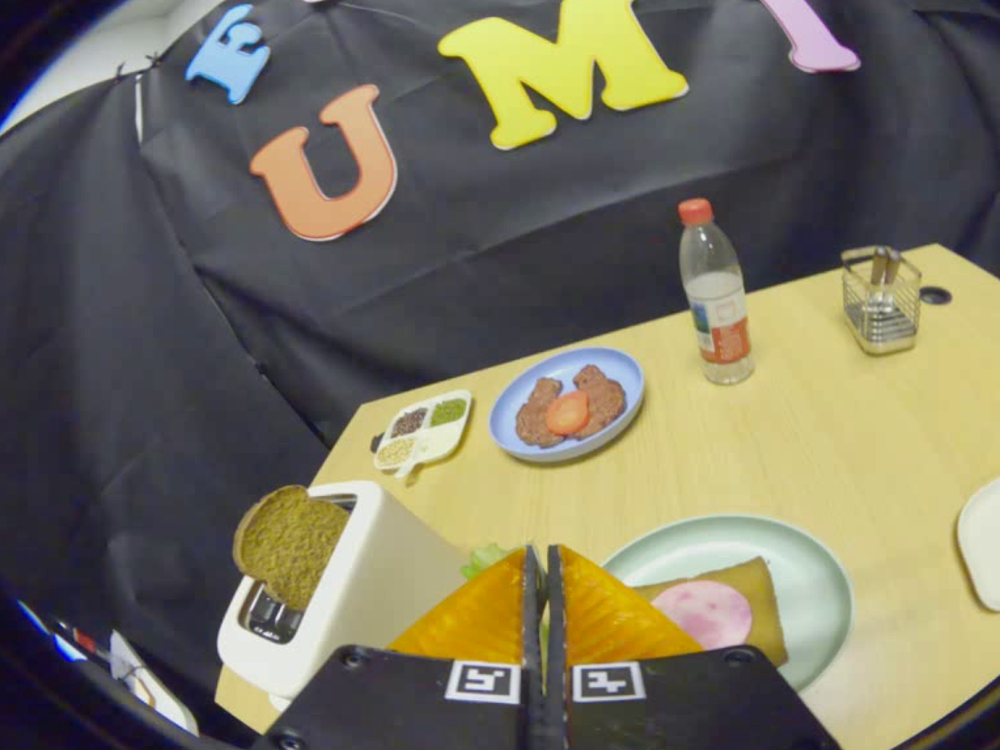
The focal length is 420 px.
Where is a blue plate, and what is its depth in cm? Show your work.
Location: (613, 360)
Opposite edges: (496, 441), (640, 369)
Span in the image = sqrt((640 - 496)**2 + (441 - 369)**2) = 161 px
Actual span ~ 21.3 cm
Distance = focal length * actual span / span in the image = 420 * 21.3 / 161 = 55.6 cm
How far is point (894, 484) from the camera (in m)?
0.262
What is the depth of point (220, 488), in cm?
62.9
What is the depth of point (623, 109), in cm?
59.1
